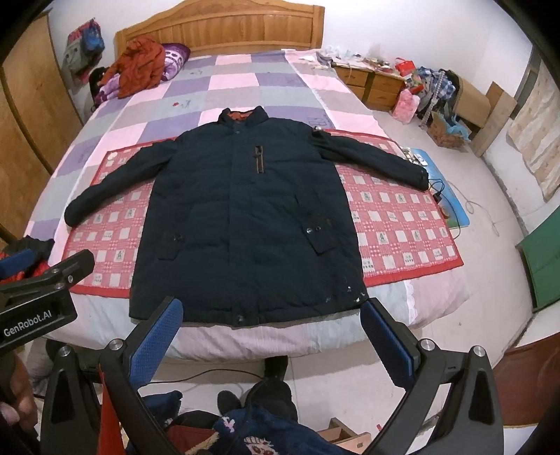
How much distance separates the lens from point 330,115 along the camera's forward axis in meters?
0.945

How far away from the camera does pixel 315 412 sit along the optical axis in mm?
705

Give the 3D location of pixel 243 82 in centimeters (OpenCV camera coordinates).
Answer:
(-19.5, -100.2, 111.7)

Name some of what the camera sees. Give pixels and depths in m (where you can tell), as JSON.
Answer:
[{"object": "cluttered wooden nightstand", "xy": [376, 87], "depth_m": 1.654}, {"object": "wall", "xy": [434, 43]}, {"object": "wooden headboard", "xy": [224, 26]}, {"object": "bed", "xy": [434, 298], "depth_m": 0.516}]

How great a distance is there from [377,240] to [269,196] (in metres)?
0.346

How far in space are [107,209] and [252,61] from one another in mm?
1649

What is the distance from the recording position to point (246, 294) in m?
0.477

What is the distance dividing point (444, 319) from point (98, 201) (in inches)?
71.38

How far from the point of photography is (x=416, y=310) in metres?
0.499

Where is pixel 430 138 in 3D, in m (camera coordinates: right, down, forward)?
(1.908, -1.200, 1.868)

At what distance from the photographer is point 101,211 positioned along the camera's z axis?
601mm

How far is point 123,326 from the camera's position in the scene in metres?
0.431

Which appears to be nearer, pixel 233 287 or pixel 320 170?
pixel 233 287

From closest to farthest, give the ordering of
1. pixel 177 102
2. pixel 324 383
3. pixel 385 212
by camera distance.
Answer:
1. pixel 385 212
2. pixel 324 383
3. pixel 177 102

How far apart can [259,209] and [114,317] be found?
516 millimetres

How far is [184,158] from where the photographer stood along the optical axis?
69.0 centimetres

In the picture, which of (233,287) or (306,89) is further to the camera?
(306,89)

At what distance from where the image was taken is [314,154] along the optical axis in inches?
27.90
